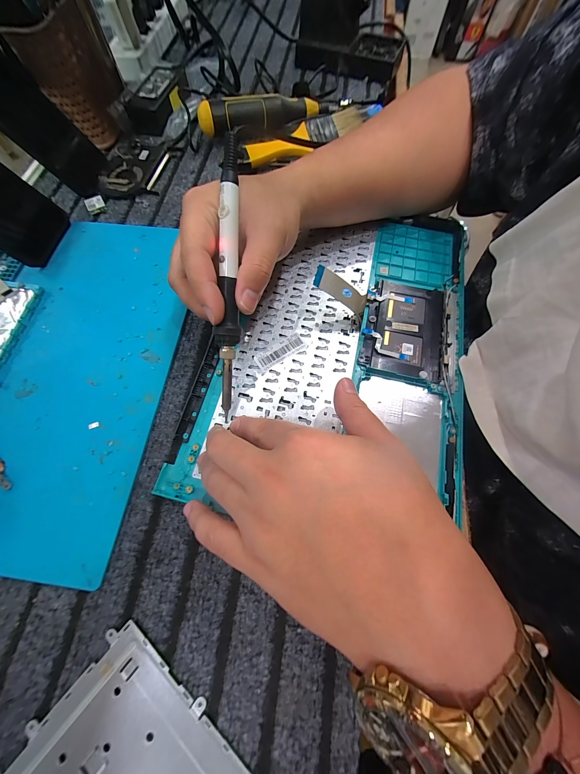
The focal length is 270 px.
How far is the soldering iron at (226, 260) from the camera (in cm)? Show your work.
Edge pixels: (227, 134), (227, 419)
Actual size across the line of sight ~ 21.7 cm
Apparent size = 419 - 134 = 285 px
Depth = focal length * actual size / apparent size = 270 * 21.7 / 285 = 20.6 cm
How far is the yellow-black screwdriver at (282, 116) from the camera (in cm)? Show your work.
Edge pixels: (197, 116), (373, 106)
Actual size across the line of sight ~ 23.6 cm
Apparent size = sqrt((373 - 197)**2 + (116 - 106)**2) = 176 px
Depth = focal length * actual size / apparent size = 270 * 23.6 / 176 = 36.2 cm
